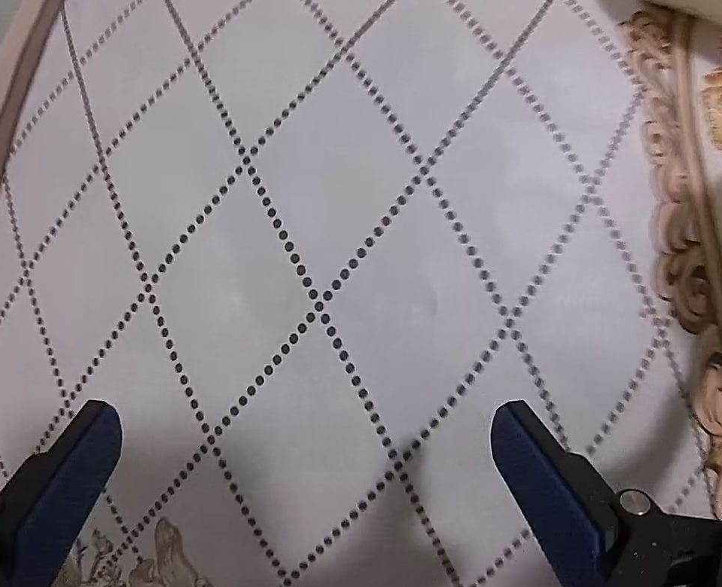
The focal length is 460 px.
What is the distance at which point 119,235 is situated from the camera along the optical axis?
0.553ft

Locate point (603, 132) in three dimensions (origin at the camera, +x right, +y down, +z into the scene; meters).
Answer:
(0.104, -0.065, 0.166)

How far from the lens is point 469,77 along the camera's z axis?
171mm

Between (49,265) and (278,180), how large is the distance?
0.358 ft

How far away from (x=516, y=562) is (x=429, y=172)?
152 mm

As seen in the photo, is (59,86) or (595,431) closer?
(595,431)

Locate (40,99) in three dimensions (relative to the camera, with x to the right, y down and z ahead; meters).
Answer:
(-0.162, -0.099, 0.179)

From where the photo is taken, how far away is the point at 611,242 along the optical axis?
16.1 centimetres

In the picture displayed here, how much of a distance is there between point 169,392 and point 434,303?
0.103 m

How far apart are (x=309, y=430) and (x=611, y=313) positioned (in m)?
0.120

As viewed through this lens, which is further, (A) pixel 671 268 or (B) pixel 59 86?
(B) pixel 59 86

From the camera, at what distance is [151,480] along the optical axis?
157 millimetres

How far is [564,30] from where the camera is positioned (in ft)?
0.565

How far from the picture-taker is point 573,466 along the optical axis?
3.39 inches

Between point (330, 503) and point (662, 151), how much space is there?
197 mm

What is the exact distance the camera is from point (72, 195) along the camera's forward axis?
17.2 cm

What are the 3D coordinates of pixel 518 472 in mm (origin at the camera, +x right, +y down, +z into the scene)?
(39, 43, 101)

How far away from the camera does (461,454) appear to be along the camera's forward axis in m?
0.155

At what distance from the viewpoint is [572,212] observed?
6.42 inches

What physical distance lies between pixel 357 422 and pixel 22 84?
0.240 m

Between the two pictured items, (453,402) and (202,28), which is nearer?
(453,402)
